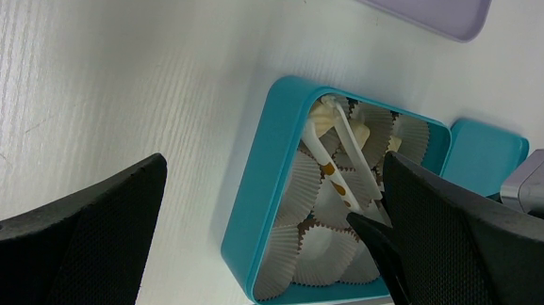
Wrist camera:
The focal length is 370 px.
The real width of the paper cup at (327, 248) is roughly 0.052 m.
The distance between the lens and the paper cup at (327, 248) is 0.355 m.
